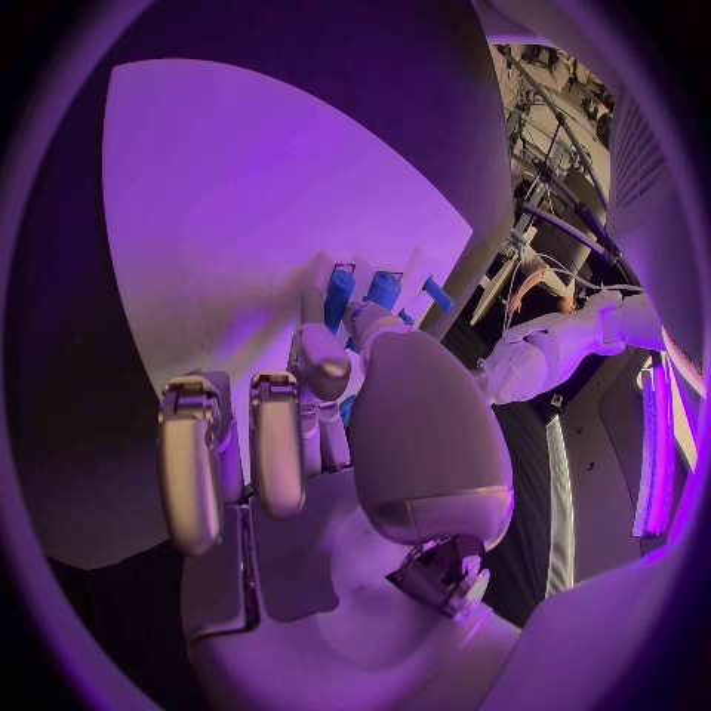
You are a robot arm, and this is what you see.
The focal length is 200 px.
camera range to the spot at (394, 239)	6.2 inches
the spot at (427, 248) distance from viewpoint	8.0 inches
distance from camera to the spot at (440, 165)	5.3 inches
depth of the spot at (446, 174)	5.7 inches
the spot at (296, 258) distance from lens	4.3 inches
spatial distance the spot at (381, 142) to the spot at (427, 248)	5.1 inches
